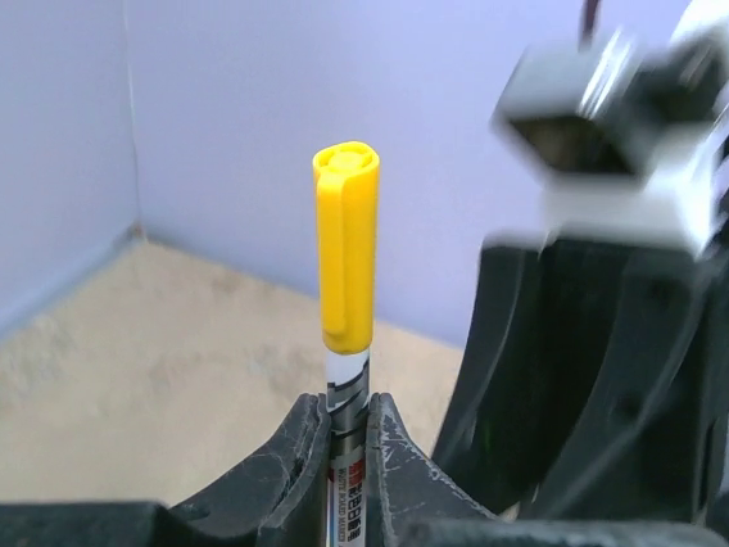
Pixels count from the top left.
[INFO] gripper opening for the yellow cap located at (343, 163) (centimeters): 1.1
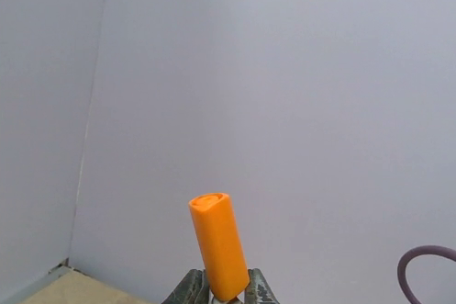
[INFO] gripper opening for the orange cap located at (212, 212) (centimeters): 1.2
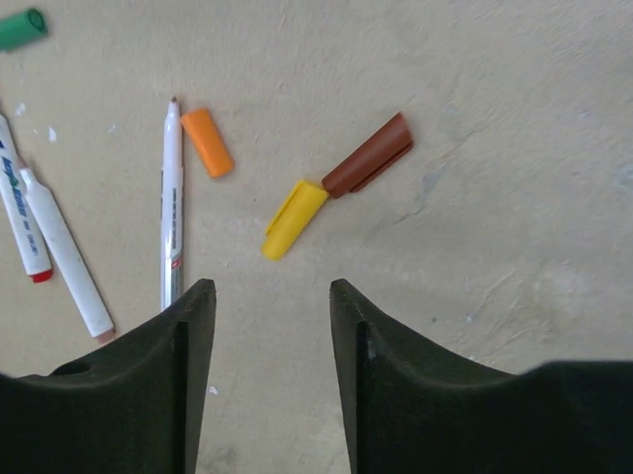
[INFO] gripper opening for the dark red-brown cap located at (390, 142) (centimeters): 1.3
